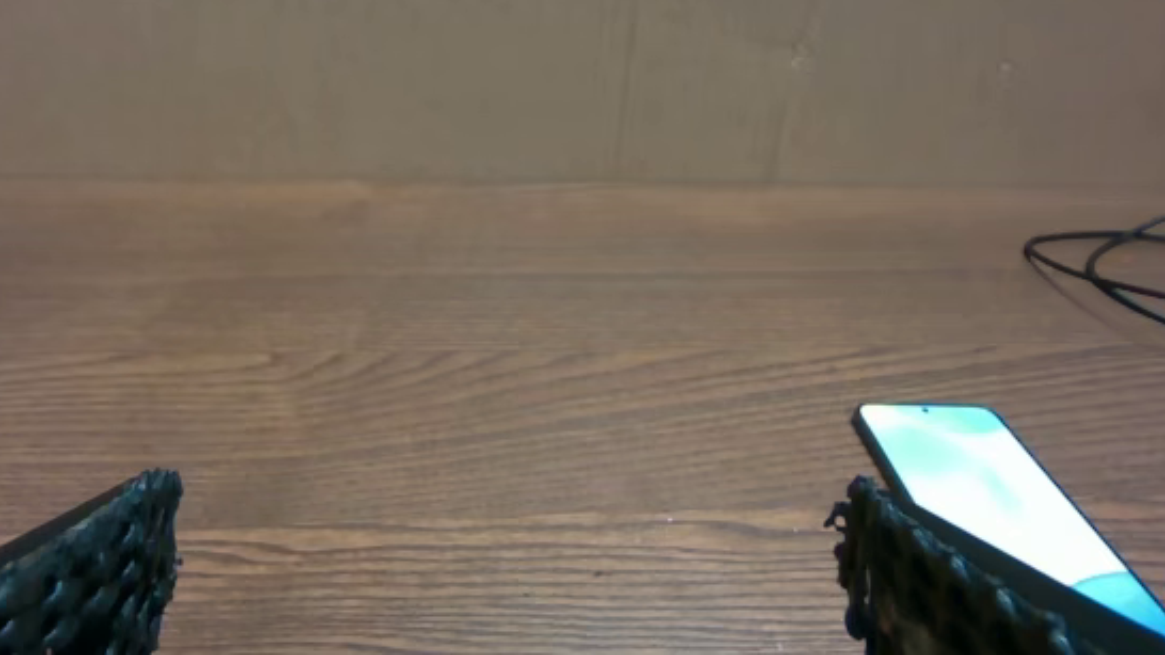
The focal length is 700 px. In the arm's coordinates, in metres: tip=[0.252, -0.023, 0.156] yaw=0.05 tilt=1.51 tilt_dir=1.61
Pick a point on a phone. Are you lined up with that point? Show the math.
Phone: pixel (961, 470)
Where the gripper would land if it went straight down: below the picture
Gap right in the picture ≈ 0.220 m
Gap up in the picture ≈ 0.170 m
Picture right, in the arm's axes = (cos(yaw), sin(yaw)) = (cos(0.05), sin(0.05)) = (0.999, 0.050)
Picture up, in the arm's axes = (-sin(yaw), cos(yaw)) = (-0.050, 0.999)
Move = gap right · picture right + gap up · picture up = 0.220 · (0.999, 0.050) + 0.170 · (-0.050, 0.999) = (0.211, 0.181) m
Goal = tip + move = (0.252, -0.023) + (0.211, 0.181) = (0.463, 0.158) m
Length of the move = √(0.211² + 0.181²) = 0.278 m
Lined up (within 0.02 m)? 0.278 ≥ 0.02, so no
